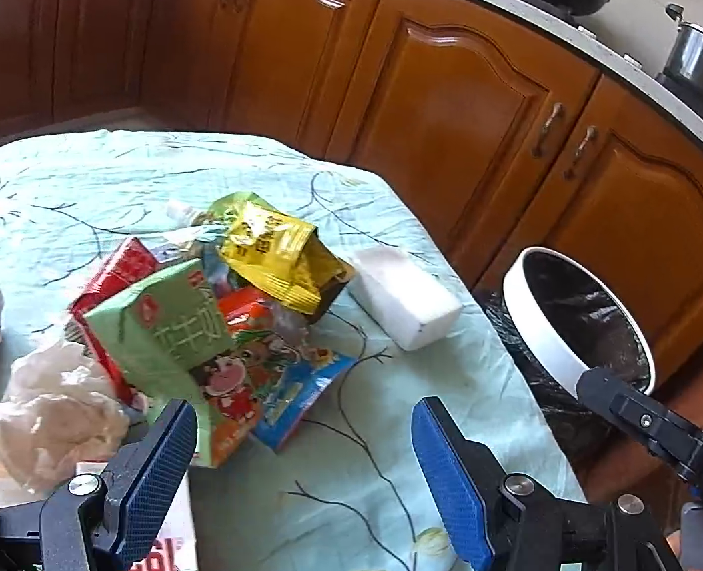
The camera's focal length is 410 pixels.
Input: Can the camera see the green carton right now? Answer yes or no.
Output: yes
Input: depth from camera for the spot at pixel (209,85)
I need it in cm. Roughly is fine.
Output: Its depth is about 110 centimetres.
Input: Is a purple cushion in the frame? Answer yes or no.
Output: no
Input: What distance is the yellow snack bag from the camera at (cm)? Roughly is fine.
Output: Roughly 21 centimetres.
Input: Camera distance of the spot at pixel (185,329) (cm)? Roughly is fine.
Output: Somewhere near 16 centimetres.
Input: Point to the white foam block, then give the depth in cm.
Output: (404,298), 27 centimetres
